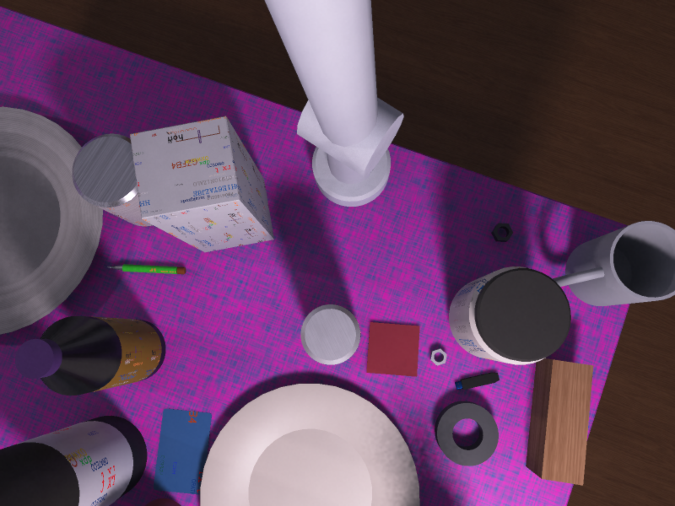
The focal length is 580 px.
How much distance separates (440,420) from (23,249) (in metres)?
0.503

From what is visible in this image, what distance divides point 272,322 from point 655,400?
958 mm

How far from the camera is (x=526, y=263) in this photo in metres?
0.643

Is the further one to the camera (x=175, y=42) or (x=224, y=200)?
(x=175, y=42)

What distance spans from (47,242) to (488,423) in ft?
1.733

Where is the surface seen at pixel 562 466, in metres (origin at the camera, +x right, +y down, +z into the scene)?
(0.219, 0.208, 0.563)

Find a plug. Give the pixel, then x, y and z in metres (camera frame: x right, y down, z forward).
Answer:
(477,380), at (0.151, 0.138, 0.623)

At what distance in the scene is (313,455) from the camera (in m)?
0.619

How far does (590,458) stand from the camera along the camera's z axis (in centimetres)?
119.7

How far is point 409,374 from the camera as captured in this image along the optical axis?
628mm

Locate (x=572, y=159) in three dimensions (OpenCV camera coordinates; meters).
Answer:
(0.523, -0.207, 1.284)

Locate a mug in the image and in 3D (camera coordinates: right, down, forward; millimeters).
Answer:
[632,262], at (321, 11, 629)

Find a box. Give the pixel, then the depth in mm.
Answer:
[201, 185], 463 mm

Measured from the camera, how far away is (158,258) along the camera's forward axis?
0.657m

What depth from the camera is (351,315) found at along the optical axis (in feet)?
1.675

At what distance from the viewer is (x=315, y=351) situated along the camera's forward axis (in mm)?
505

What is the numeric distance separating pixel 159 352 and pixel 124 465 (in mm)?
118

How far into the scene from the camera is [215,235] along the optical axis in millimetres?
577

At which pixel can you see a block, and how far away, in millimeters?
(559, 421), 568 millimeters

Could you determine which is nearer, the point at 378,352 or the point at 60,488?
the point at 60,488
